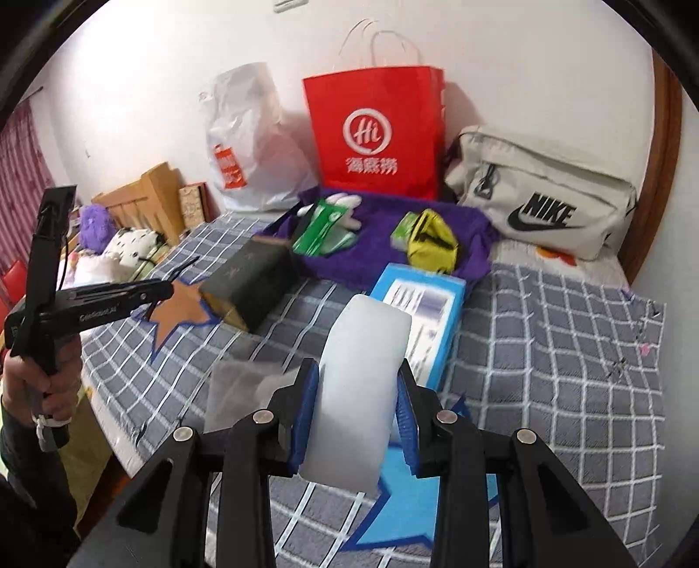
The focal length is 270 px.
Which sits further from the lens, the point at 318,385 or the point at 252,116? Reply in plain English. The point at 252,116.
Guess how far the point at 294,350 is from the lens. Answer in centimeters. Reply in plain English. The depth is 29.6 centimetres.
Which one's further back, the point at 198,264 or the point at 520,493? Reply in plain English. The point at 198,264 is deeper.
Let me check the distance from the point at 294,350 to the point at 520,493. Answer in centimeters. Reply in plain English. Roughly 27.7 centimetres.
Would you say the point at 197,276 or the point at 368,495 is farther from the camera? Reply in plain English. It's the point at 197,276.
